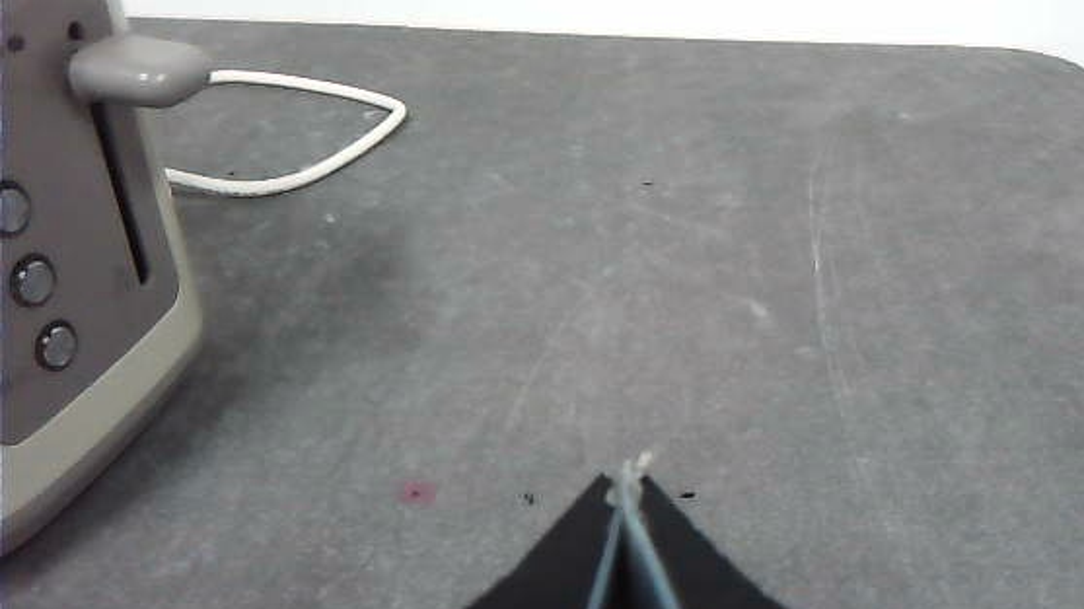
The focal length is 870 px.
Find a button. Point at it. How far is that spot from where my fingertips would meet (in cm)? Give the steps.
Where the fingertips would meet: pixel (637, 489), depth: about 13.4 cm
Button: pixel (32, 283), depth: about 23.3 cm
Ahead = object depth - fingertip depth = 23.3 - 13.4 = 9.9 cm
Right of the fingertips: about -16.0 cm
Down from the fingertips: about -3.6 cm
Total distance = sqrt(ahead^2 + right^2 + down^2) = sqrt(9.9^2 + (-16.0)^2 + (-3.6)^2) = 19.2 cm
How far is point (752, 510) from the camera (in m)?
0.293
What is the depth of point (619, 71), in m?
0.660
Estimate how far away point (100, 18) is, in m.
0.243
